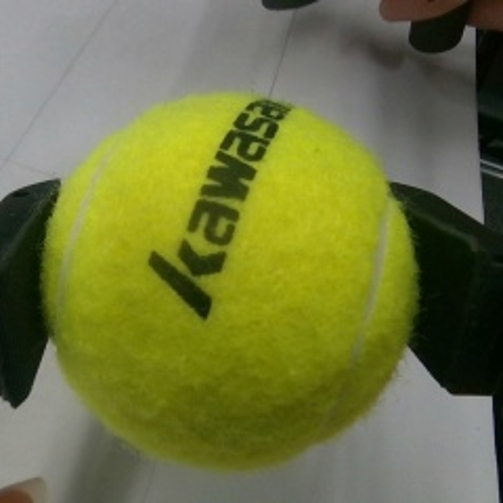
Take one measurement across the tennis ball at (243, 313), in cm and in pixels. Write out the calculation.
Real size ≈ 6.4 cm
Endpoints: (144, 115), (309, 445)
Size in pixels = sqrt((309 - 144)^2 + (445 - 115)^2) = 369 px
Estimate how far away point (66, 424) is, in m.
0.137
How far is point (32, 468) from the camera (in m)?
0.129
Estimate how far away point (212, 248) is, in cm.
6.7
